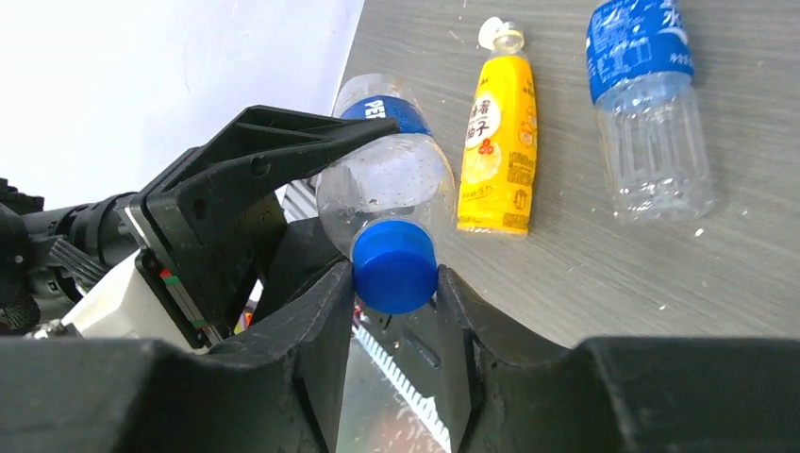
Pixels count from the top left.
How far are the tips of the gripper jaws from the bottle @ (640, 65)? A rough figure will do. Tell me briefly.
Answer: 251 mm away.
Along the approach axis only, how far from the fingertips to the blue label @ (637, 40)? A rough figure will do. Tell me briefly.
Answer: Still 203 mm.
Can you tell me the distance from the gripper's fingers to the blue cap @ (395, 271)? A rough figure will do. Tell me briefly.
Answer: That's about 9 mm.
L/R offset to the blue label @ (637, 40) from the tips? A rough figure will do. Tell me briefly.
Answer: For the blue label @ (637, 40): 169 mm right.
